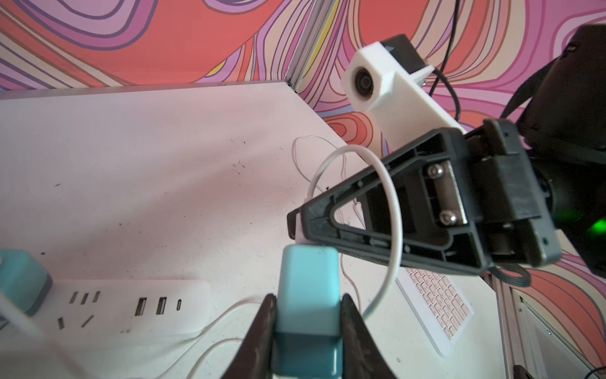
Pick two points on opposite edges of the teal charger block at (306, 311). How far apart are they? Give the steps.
Physical size ≈ 2.6 cm
Edges: (277, 311), (340, 312)
Apparent size = √((340 - 277)² + (312 - 311)²) = 63 px
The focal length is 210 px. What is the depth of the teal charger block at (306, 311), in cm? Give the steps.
Depth = focal length × physical size / apparent size = 210 × 2.6 / 63 = 8.7 cm
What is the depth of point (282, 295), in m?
0.088
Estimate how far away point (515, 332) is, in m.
0.419
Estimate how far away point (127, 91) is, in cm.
32.5
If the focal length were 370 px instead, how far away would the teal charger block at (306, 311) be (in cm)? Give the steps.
Depth = focal length × physical size / apparent size = 370 × 2.6 / 63 = 15.3 cm
